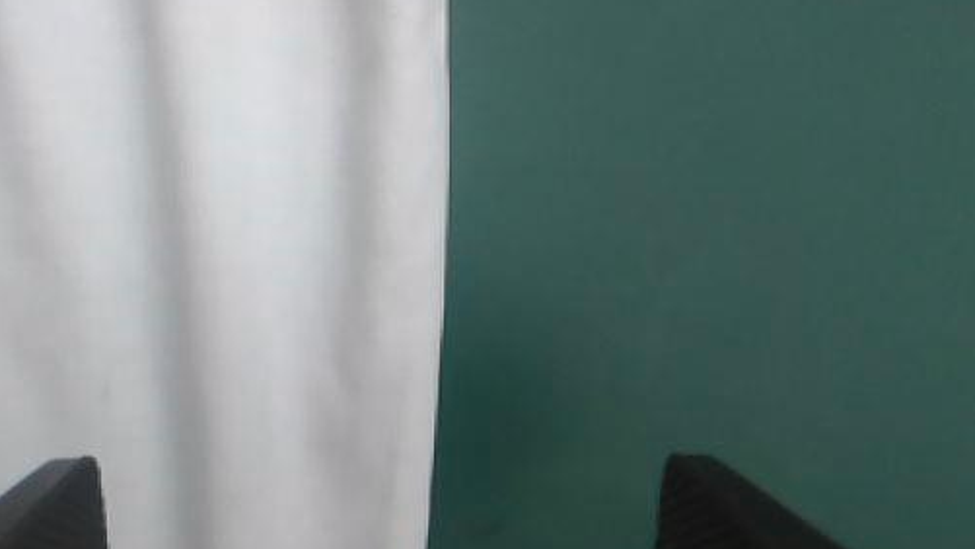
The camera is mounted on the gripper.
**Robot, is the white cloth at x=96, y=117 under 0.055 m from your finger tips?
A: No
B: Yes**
A

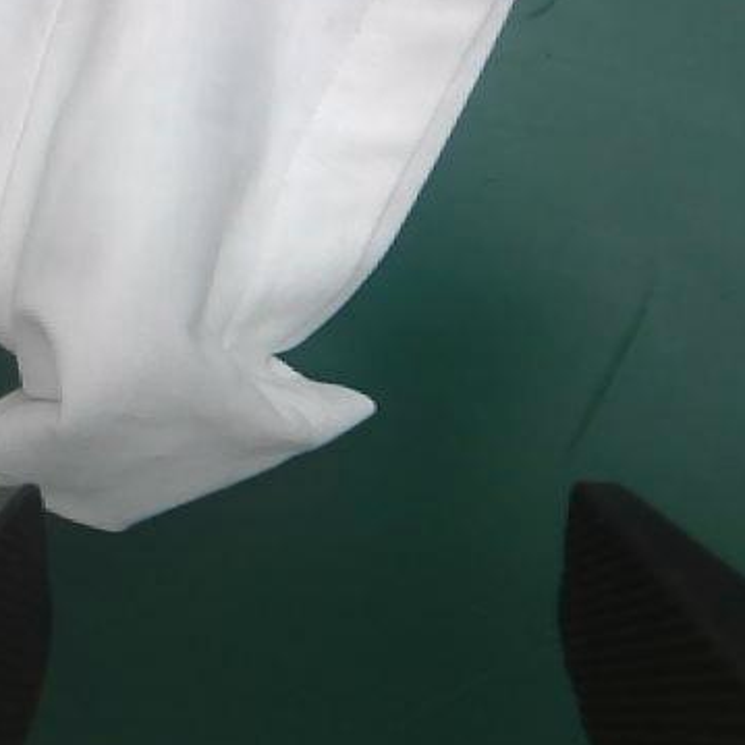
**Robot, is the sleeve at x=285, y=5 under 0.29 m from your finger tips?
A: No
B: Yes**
B

